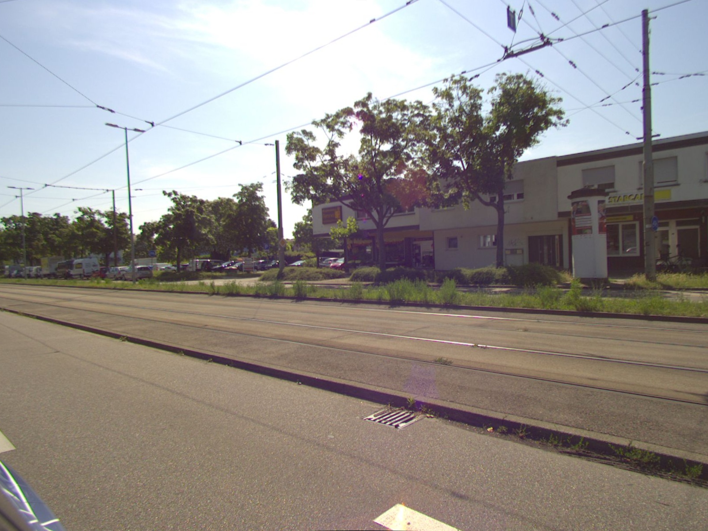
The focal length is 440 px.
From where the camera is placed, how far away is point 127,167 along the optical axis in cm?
2871

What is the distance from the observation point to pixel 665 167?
74.9 ft

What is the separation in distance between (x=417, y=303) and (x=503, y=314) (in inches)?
107

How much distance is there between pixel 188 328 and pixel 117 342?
1.57 meters

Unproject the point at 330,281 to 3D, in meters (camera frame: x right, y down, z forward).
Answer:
(-1.59, 1.04, 30.16)

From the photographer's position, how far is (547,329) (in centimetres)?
840

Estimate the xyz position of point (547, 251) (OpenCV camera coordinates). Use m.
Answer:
(12.98, -0.95, 29.27)

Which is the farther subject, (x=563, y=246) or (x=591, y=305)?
(x=563, y=246)

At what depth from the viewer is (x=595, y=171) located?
25.1 m

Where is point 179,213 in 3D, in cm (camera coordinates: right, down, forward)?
(-1854, -537, 4750)

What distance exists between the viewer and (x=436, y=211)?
32.2 meters

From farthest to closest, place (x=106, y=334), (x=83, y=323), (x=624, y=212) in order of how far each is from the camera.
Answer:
(x=624, y=212), (x=83, y=323), (x=106, y=334)

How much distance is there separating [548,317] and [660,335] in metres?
2.55

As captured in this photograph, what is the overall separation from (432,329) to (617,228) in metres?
28.3

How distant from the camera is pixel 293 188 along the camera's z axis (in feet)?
84.2

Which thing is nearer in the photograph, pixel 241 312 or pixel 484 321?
pixel 484 321

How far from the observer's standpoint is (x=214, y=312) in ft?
45.8

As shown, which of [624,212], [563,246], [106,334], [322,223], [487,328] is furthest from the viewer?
[322,223]

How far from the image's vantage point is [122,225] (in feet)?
199

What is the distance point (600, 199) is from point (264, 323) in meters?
15.8

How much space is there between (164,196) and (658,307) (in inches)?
1868

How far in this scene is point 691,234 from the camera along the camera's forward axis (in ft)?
80.0

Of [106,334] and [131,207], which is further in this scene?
[131,207]
